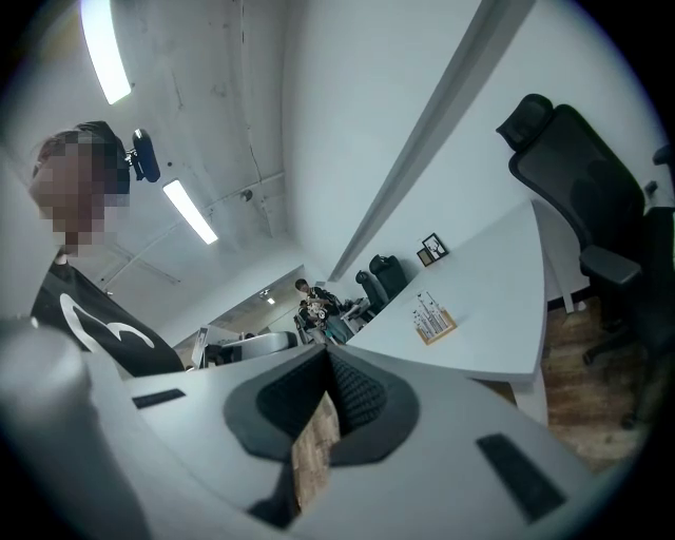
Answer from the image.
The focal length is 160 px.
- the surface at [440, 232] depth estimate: 1.1 meters
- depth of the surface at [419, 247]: 1.3 meters
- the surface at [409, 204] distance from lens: 1.1 meters
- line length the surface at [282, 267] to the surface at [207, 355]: 3.4 meters
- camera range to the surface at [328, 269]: 3.0 meters
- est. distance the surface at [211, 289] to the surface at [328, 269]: 2.5 meters
